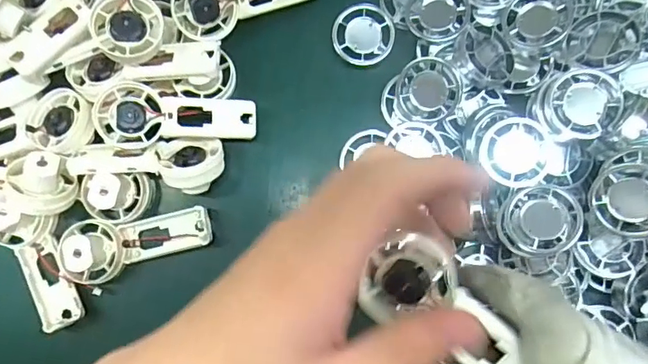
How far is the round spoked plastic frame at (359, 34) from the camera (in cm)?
32.4
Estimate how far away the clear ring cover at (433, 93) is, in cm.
30.4
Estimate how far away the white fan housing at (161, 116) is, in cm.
30.7
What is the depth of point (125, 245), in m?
0.302
